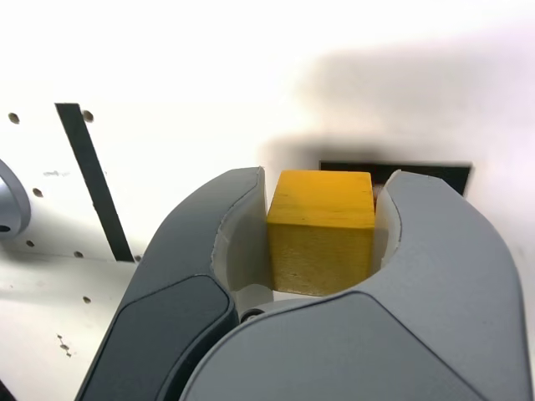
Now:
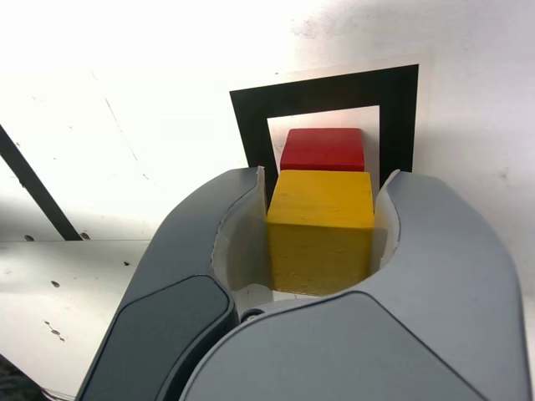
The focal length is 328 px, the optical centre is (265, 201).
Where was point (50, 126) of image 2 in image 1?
[143, 161]
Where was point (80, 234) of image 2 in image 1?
[134, 256]
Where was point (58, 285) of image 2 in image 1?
[90, 301]
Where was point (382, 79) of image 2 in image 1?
[444, 167]
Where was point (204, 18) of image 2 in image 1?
[315, 102]
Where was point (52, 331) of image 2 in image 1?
[61, 345]
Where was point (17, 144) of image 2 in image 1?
[104, 171]
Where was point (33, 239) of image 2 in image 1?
[82, 256]
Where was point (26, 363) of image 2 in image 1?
[16, 378]
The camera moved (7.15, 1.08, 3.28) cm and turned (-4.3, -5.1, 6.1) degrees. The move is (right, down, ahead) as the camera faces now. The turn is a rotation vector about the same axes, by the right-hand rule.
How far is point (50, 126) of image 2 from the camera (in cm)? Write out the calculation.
Same point in image 1: (143, 161)
Lens distortion: small
Corrected for the turn = (143, 161) rotated by (4.3, 5.1, -6.1) degrees = (169, 149)
Parallax in x = 169 - 50 = 119 px
Pixels from centre = 169 - 265 = -96 px
Depth = (focal length × move right - pixels from centre × move ahead) / parallax = (328 × 7.15 - (-96) × 3.28) / 119 = (2345.2 - (-314.88)) / 119 = 2660.08 / 119 = 22.4 cm
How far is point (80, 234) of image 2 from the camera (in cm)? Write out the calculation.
Same point in image 1: (134, 256)
Lens distortion: small
Corrected for the turn = (134, 256) rotated by (4.3, 5.1, -6.1) degrees = (173, 241)
Parallax in x = 173 - 80 = 93 px
Pixels from centre = 173 - 265 = -92 px
Depth = (focal length × move right - pixels from centre × move ahead) / parallax = (328 × 7.15 - (-92) × 3.28) / 93 = (2345.2 - (-301.76)) / 93 = 2646.96 / 93 = 28.5 cm
